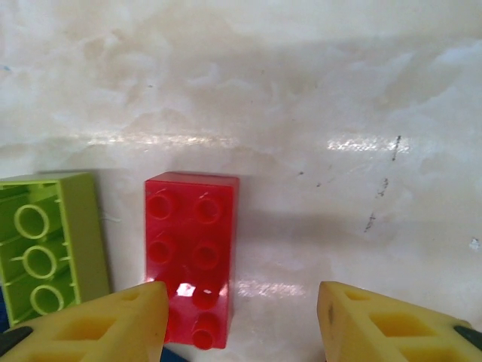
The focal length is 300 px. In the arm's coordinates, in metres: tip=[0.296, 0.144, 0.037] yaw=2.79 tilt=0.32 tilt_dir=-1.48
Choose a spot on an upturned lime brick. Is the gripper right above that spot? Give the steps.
Upturned lime brick: pixel (45, 245)
Spot straight below the gripper: (252, 256)
Gap right in the image ≈ -0.077 m
Gap up in the image ≈ 0.009 m
Image right, in the arm's axes = (cos(yaw), sin(yaw)) = (cos(2.79), sin(2.79)) = (-0.939, 0.344)
Image up, in the arm's axes = (-sin(yaw), cos(yaw)) = (-0.344, -0.939)
Move = gap right · image right + gap up · image up = -0.077 · (-0.939, 0.344) + 0.009 · (-0.344, -0.939) = (0.069, -0.035) m
New position = tip + move = (0.296, 0.144) + (0.069, -0.035) = (0.365, 0.109) m
Length of the move = √(0.069² + (-0.035)²) = 0.077 m
Lined up (within 0.02 m)? 0.077 ≥ 0.02, so no
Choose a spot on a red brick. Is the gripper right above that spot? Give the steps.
Red brick: pixel (192, 256)
Spot straight below the gripper: (252, 256)
Gap right in the image ≈ -0.019 m
Gap up in the image ≈ 0.008 m
Image right, in the arm's axes = (cos(yaw), sin(yaw)) = (cos(2.79), sin(2.79)) = (-0.939, 0.344)
Image up, in the arm's axes = (-sin(yaw), cos(yaw)) = (-0.344, -0.939)
Move = gap right · image right + gap up · image up = -0.019 · (-0.939, 0.344) + 0.008 · (-0.344, -0.939) = (0.015, -0.014) m
New position = tip + move = (0.296, 0.144) + (0.015, -0.014) = (0.311, 0.130) m
Length of the move = √(0.015² + (-0.014)²) = 0.021 m
Lined up (within 0.02 m)? 0.021 ≥ 0.02, so no
